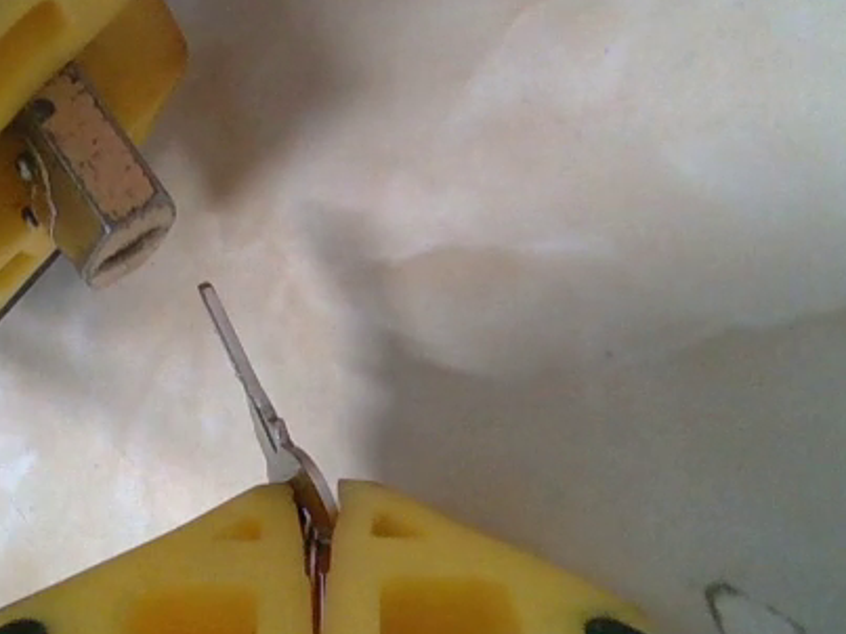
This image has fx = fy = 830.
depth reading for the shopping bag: not in frame
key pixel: (246, 370)
